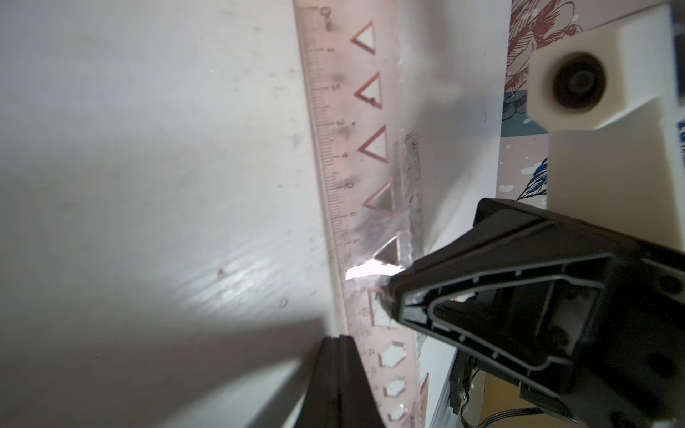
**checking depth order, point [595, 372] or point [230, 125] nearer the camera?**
point [230, 125]

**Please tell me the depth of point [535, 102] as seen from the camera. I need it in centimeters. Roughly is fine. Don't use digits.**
nine centimetres

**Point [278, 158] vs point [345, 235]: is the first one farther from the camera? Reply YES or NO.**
NO

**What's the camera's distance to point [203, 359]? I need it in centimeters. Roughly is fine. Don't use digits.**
six centimetres

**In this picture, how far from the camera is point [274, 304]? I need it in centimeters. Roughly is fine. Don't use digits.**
eight centimetres

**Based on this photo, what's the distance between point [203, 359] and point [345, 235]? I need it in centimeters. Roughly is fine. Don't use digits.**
six centimetres

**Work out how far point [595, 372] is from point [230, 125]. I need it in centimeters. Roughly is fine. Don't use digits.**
fifteen centimetres

